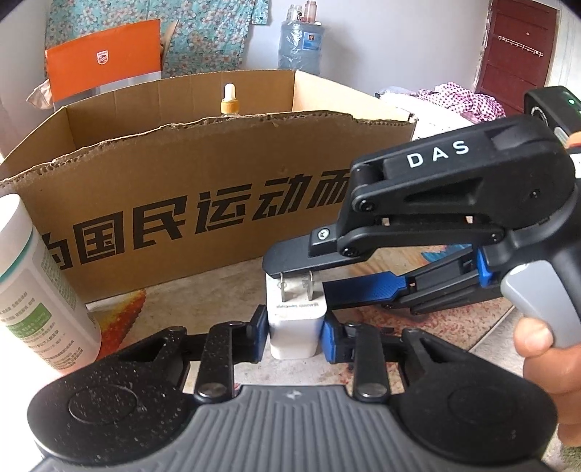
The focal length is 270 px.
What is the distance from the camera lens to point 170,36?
70.5 centimetres

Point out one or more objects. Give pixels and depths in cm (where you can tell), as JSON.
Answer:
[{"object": "cardboard box", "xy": [203, 189], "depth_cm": 15.1}, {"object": "white charger", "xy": [296, 320], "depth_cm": 12.1}, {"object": "white bottle", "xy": [33, 287]}, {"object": "orange box", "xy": [105, 60], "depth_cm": 60.8}, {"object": "dropper bottle", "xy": [230, 100], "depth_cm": 27.2}]

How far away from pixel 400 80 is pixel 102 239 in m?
2.387

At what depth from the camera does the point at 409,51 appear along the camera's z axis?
1642 mm

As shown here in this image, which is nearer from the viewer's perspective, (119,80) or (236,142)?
(236,142)

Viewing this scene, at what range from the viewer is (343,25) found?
1387 mm

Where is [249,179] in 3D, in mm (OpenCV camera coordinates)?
(-26, -41, 161)

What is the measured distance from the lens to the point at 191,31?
3.677 feet

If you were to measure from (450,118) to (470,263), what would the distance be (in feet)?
1.542

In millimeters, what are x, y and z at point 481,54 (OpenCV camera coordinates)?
(1988, -2033, 1776)

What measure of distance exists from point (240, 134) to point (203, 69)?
1.637m

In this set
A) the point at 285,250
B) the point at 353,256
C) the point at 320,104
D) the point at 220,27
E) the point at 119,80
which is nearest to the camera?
the point at 353,256

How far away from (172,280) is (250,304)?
6.2 cm

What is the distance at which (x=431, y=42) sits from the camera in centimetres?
161.4

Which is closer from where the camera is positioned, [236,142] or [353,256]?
[353,256]

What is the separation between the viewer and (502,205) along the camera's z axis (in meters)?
0.076

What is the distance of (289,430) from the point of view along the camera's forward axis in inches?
1.88

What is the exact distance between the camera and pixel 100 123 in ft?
0.815
